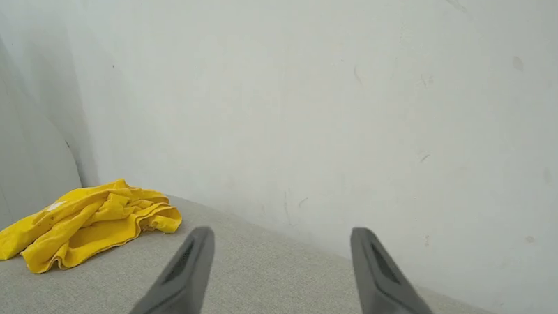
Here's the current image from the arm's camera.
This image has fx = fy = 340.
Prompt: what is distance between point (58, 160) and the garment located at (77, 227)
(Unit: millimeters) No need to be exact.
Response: Approx. 761 millimeters

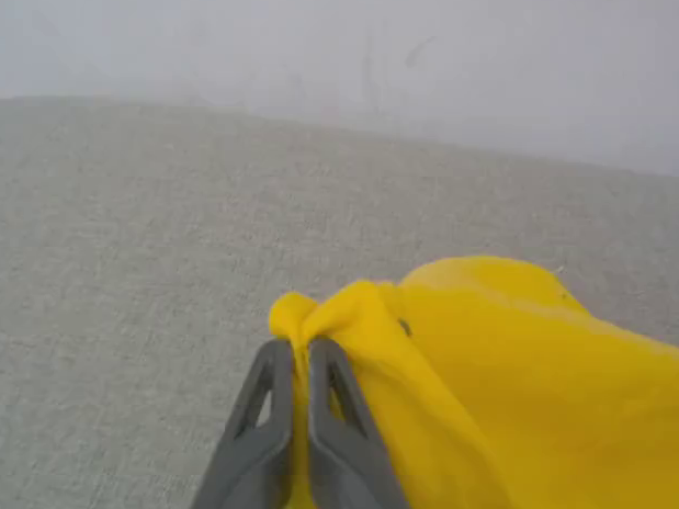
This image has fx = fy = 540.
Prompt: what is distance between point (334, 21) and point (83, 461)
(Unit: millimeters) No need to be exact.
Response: Approx. 369 millimeters

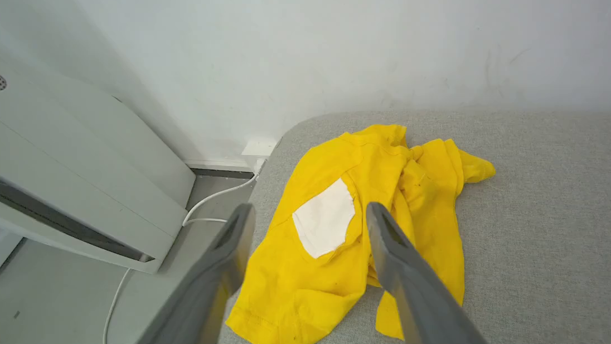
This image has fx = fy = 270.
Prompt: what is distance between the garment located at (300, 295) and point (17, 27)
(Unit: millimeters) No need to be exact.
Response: Approx. 899 millimeters

